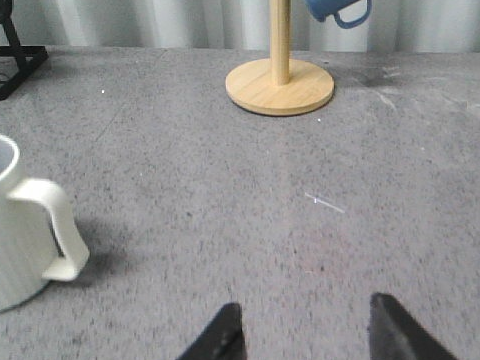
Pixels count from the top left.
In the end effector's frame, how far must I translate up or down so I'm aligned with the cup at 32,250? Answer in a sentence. In the gripper frame, the vertical correction needed to align with the cup at 32,250 is 0.067 m down.
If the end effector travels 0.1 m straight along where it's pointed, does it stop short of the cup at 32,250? yes
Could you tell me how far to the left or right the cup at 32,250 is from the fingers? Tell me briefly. Roughly 0.172 m to the left for the cup at 32,250.
